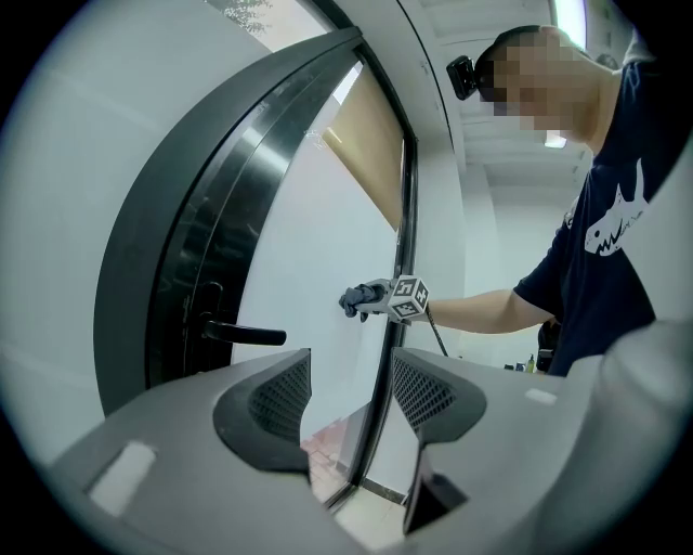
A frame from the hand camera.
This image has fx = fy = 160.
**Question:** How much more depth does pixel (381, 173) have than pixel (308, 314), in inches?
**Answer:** 10.4

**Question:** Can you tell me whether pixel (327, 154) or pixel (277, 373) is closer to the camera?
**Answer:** pixel (277, 373)

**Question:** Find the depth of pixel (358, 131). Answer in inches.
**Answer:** 18.5

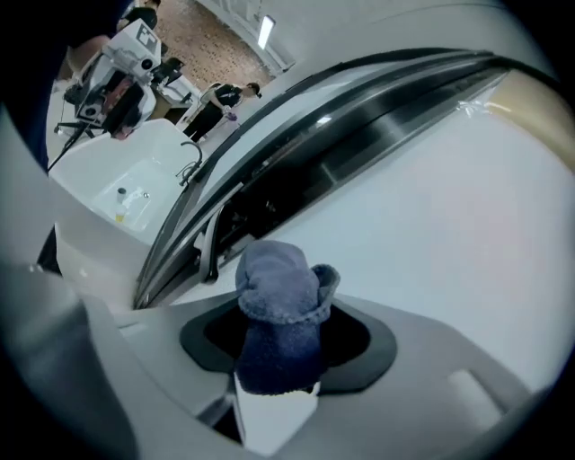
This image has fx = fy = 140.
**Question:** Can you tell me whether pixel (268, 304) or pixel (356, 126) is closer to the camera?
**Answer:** pixel (268, 304)

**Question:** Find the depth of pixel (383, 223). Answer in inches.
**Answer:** 4.0

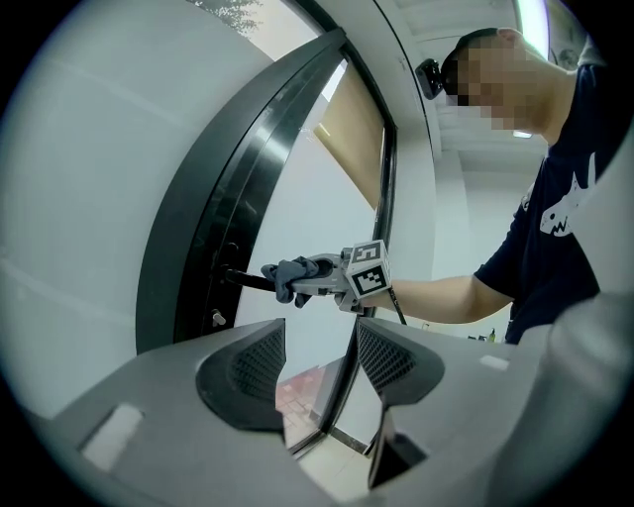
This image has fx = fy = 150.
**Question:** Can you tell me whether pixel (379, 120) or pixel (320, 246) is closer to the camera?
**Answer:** pixel (320, 246)

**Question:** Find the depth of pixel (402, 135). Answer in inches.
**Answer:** 40.8

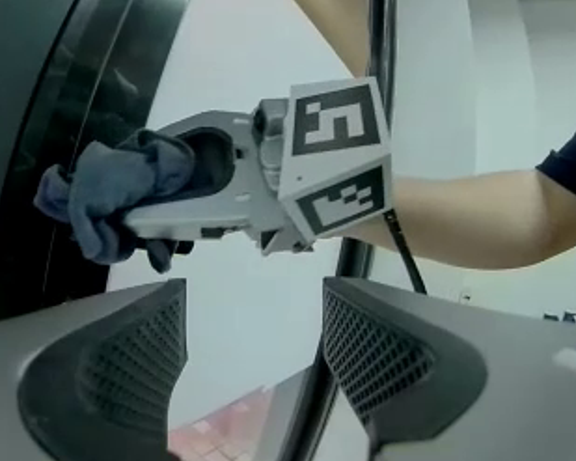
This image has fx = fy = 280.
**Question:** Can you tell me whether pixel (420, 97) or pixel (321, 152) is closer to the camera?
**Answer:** pixel (321, 152)

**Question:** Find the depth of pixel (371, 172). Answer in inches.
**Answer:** 5.8

